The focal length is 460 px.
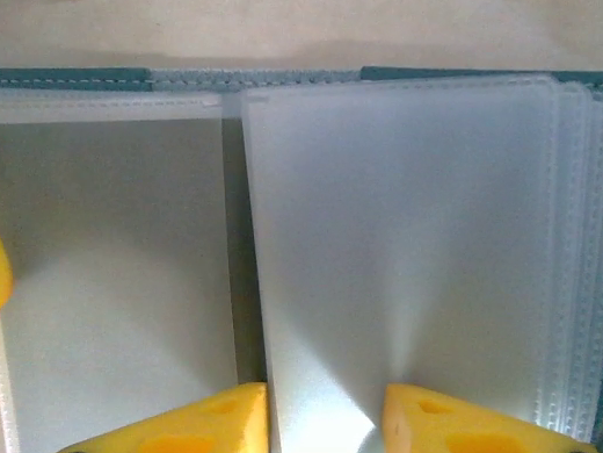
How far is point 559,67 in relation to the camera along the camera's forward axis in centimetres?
7.8

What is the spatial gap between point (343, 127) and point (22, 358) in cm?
9.2

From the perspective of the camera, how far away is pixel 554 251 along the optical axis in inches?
3.21

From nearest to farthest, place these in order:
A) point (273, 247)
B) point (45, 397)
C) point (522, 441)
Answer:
point (522, 441)
point (273, 247)
point (45, 397)

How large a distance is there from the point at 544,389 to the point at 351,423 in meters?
0.04

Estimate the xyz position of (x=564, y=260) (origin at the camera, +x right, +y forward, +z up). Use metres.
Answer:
(0.049, 0.082, -0.006)

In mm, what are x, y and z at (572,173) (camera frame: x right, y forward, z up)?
(48, 78, 9)

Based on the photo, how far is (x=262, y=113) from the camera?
8.4 centimetres

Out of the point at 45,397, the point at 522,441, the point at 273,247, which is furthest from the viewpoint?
the point at 45,397

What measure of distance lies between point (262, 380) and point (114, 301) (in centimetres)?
3.7

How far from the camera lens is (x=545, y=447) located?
0.203 feet

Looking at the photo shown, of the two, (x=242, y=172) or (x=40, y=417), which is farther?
(x=40, y=417)

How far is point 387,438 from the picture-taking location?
8.9cm

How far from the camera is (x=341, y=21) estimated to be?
87 mm

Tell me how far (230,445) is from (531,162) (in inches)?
2.69

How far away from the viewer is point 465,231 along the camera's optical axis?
0.08m

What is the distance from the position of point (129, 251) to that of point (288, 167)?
0.133 ft

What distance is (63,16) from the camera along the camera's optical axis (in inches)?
4.05

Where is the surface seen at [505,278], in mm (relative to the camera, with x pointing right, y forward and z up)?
(38, 83, -10)

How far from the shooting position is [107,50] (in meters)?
0.10

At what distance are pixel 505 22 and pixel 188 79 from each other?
2.47 inches

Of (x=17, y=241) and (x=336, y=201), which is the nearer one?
(x=336, y=201)

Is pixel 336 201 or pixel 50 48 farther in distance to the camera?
pixel 50 48
